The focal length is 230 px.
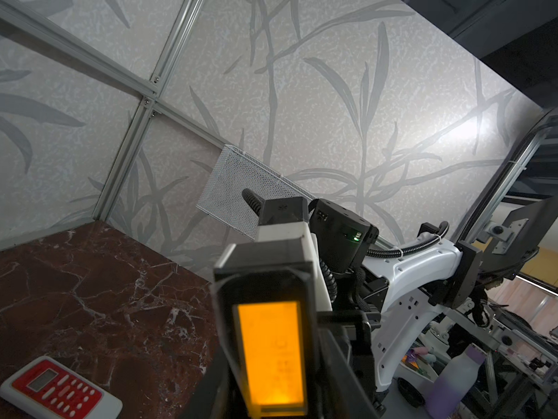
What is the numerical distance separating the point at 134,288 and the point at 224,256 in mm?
592

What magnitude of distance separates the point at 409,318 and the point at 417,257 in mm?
142

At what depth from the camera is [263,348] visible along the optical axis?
6.8 centimetres

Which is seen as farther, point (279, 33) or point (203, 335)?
point (279, 33)

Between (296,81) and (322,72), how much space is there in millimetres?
77

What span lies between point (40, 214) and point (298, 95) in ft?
2.319

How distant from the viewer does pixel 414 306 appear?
0.434 m

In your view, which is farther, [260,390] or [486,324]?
[486,324]

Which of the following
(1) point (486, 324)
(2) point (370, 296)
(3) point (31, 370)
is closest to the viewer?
(2) point (370, 296)

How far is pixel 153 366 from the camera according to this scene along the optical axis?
0.419m

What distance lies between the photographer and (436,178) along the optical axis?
736mm

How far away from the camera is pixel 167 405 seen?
0.378m

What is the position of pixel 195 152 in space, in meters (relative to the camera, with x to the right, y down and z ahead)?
(-0.256, -0.164, 0.722)

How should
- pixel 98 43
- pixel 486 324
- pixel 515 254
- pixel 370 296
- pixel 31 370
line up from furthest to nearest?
pixel 486 324, pixel 515 254, pixel 98 43, pixel 31 370, pixel 370 296

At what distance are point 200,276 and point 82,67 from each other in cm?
56.7

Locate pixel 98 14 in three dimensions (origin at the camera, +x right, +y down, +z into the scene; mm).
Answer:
(-344, -346, 448)

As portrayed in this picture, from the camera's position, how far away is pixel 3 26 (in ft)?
1.107

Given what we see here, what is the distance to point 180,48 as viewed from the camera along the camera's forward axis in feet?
2.170

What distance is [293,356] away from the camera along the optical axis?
6.9cm

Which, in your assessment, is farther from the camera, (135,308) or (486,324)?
(486,324)

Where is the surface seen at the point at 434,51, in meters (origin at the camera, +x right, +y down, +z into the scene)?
(0.448, -0.425, 0.670)

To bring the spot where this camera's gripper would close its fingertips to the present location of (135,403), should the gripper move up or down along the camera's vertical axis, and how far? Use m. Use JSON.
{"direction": "down", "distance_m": 0.223}

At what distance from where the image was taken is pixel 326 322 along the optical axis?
0.162m

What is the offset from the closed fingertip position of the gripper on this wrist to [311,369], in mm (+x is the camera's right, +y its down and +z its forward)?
(10, -6, -24)

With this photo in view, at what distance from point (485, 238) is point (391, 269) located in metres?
0.646

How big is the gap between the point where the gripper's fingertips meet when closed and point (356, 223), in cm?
16.0

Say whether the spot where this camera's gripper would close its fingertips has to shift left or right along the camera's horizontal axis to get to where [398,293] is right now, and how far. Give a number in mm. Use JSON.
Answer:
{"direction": "right", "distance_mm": 167}
